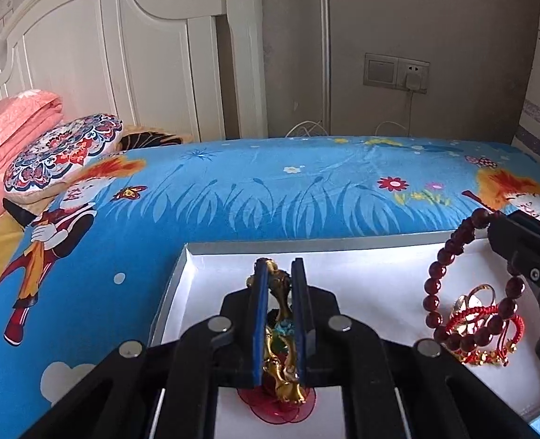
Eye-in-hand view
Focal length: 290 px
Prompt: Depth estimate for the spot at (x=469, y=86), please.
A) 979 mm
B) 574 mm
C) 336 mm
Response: B

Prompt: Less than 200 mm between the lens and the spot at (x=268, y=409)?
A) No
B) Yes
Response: B

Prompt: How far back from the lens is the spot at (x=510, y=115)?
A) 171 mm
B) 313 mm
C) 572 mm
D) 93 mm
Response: C

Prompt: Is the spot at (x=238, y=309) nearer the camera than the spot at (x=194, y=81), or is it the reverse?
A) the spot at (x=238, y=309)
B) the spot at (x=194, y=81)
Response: A

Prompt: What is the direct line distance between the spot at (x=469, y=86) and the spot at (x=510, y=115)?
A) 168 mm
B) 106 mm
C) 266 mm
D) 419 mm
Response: A

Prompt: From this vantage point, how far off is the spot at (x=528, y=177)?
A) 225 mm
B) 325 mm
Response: B

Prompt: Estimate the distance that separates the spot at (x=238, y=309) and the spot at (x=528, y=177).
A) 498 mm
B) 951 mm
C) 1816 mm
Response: A

